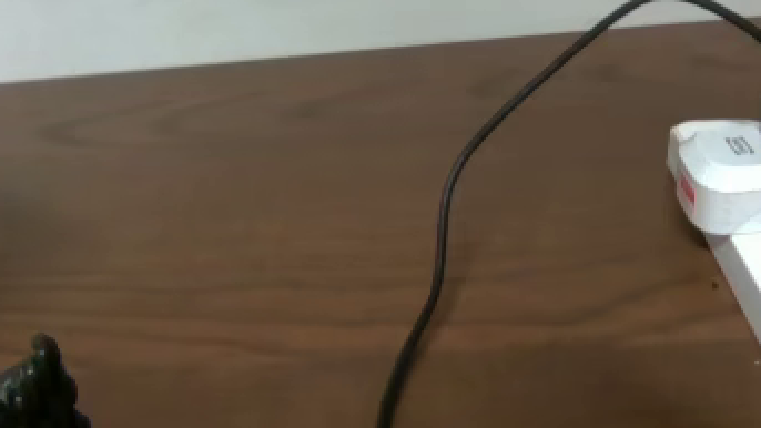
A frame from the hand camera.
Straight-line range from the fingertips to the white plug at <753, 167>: 26.9 centimetres.
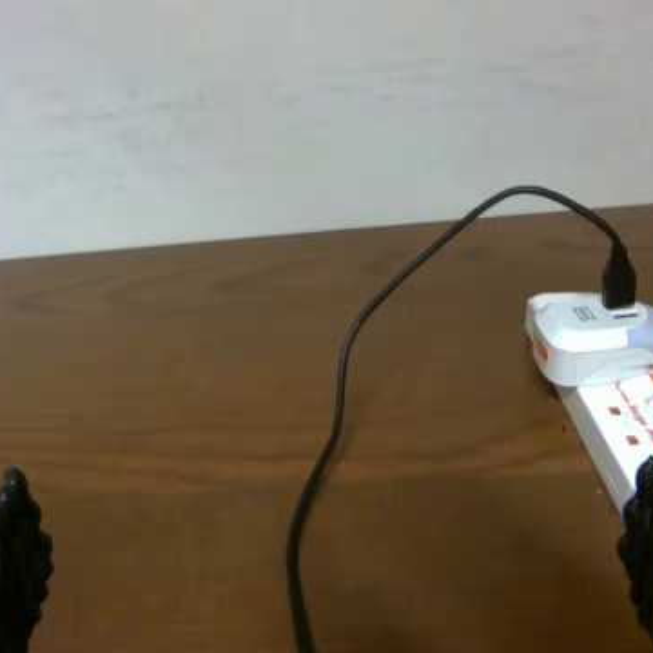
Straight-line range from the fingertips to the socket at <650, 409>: 27.4 centimetres.
